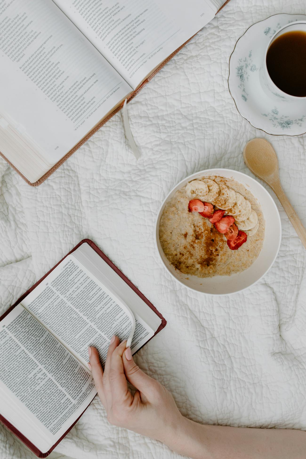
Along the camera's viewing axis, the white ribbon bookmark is 572 mm out.
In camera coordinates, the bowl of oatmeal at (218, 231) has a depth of 557 mm.
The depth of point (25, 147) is 527 mm.
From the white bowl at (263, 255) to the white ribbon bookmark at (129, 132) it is 233 mm.
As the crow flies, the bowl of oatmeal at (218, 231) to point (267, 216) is 64 mm.
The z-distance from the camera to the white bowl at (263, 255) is 546 mm.
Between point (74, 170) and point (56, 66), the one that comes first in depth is point (56, 66).
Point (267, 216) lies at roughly 548 mm from the camera.
